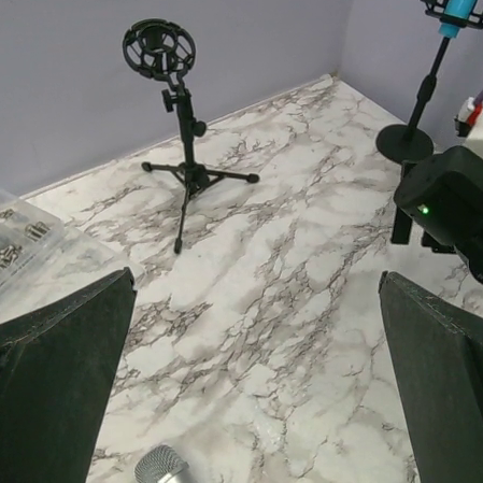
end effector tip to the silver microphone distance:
0.341 m
